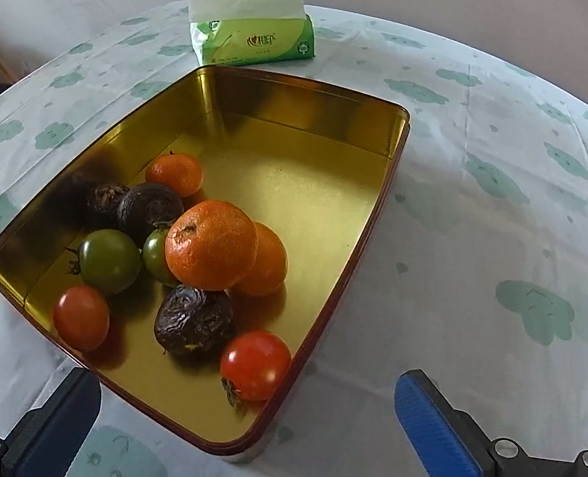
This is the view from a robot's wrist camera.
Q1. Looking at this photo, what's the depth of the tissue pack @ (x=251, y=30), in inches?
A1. 13.7 inches

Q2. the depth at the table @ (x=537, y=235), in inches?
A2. 9.1 inches

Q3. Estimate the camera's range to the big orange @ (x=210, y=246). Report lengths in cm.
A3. 13.9 centimetres

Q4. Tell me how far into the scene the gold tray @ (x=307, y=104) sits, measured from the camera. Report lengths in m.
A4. 0.267 metres

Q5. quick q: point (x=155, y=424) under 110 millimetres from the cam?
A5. no

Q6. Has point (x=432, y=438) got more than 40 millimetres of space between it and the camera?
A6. yes

